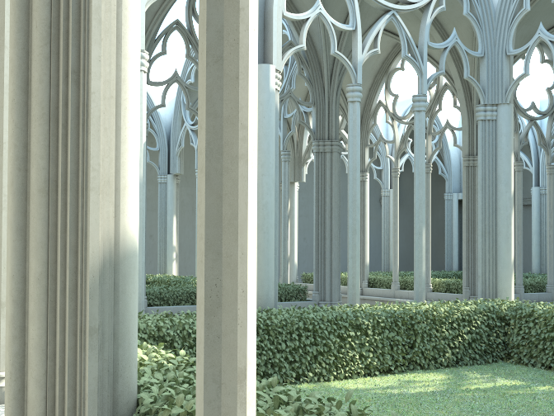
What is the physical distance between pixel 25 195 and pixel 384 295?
18.3m

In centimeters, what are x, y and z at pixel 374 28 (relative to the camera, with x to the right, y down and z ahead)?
(143, -262, 1086)

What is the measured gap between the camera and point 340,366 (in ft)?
29.2

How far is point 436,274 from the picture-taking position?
91.4 feet

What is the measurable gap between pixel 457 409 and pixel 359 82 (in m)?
5.10

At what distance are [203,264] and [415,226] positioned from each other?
9268 mm

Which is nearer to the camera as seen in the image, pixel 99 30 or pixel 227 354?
pixel 227 354

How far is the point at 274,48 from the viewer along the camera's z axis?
9.73m

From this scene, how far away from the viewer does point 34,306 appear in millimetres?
3485

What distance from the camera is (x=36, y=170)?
352cm

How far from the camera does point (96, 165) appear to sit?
3.47m

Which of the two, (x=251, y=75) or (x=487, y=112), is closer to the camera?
(x=251, y=75)

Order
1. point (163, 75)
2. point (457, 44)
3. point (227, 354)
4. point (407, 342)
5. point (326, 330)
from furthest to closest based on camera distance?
point (163, 75) → point (457, 44) → point (407, 342) → point (326, 330) → point (227, 354)

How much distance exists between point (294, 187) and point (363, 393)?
17.6 metres

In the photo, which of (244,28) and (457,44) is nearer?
(244,28)

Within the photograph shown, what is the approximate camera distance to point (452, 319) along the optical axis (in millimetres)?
10020

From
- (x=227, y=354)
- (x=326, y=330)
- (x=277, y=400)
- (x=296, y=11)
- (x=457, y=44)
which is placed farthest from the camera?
(x=296, y=11)

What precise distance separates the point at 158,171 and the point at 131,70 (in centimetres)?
1951

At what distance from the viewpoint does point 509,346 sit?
1043 centimetres

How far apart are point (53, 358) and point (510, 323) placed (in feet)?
27.7

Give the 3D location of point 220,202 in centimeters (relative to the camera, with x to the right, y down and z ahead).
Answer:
(-18, -2, 227)

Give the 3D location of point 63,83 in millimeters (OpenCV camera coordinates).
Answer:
(-1027, -597, 3524)

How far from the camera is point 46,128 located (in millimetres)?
3535
